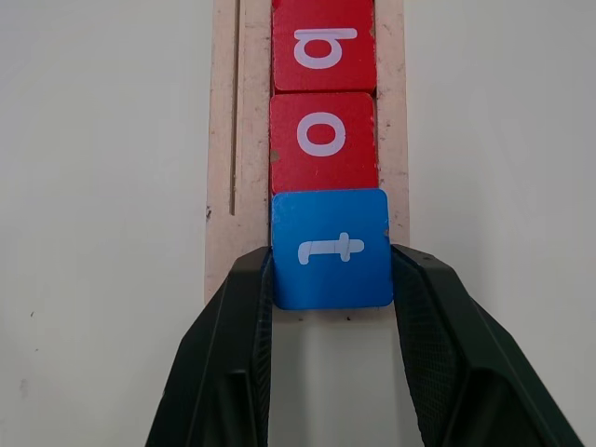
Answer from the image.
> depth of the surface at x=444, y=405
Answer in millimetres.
65
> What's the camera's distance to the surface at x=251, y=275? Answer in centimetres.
7.8
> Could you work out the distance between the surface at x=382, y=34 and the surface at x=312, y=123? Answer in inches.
2.2
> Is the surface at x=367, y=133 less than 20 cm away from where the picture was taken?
Yes
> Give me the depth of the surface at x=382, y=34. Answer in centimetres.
13.2
